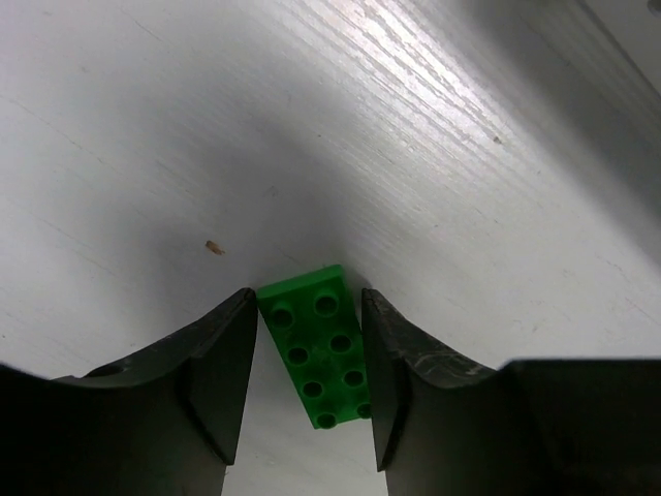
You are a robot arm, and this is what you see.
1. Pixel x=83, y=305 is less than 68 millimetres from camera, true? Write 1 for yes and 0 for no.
0
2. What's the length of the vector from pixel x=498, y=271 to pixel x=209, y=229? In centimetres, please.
10.5 centimetres
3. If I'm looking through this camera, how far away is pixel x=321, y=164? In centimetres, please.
13.3 centimetres
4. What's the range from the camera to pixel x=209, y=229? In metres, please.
0.141 metres
